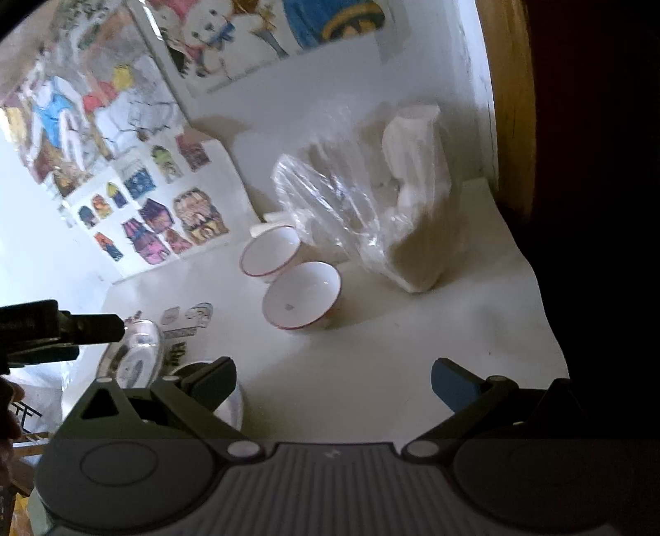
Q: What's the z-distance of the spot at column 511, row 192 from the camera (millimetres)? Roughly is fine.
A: 311 mm or so.
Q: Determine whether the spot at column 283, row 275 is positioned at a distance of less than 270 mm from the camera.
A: no
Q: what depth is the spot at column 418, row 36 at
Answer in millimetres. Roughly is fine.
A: 263 mm, roughly.
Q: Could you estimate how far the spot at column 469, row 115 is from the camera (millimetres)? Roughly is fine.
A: Depth: 332 mm.
